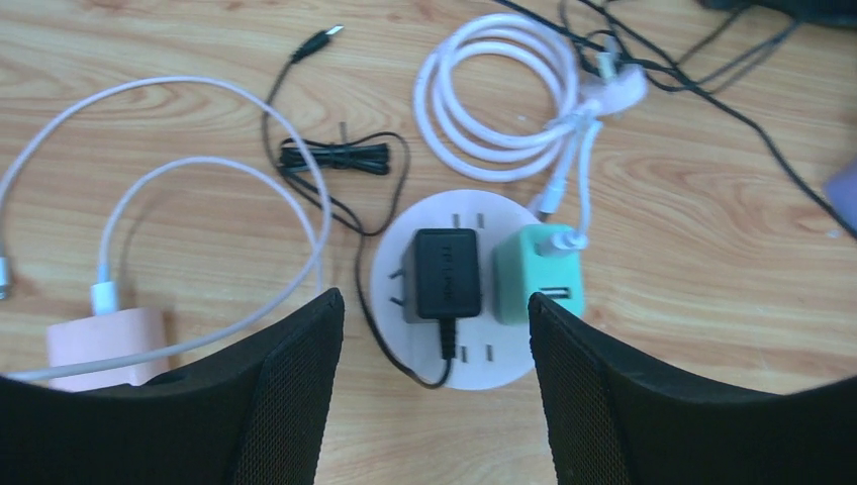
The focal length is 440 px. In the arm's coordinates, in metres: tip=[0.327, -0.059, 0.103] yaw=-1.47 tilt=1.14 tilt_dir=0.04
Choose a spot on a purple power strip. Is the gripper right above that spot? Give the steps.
Purple power strip: pixel (837, 187)
Spot straight below the gripper: (429, 306)
Offset right in the image ≈ 0.274 m
Offset up in the image ≈ 0.097 m
Image right, in the arm's axes = (cos(yaw), sin(yaw)) = (cos(-1.47), sin(-1.47)) = (0.101, -0.995)
Image up, in the arm's axes = (-sin(yaw), cos(yaw)) = (0.995, 0.101)
Move = offset right * image right + offset up * image up = 0.274 * (0.101, -0.995) + 0.097 * (0.995, 0.101) = (0.124, -0.263) m
Target = tip + move = (0.327, -0.059) + (0.124, -0.263) = (0.451, -0.322) m
Length of the move = sqrt(0.124^2 + (-0.263)^2) = 0.291 m
Lined up (within 0.02 m)? 0.291 >= 0.02, so no
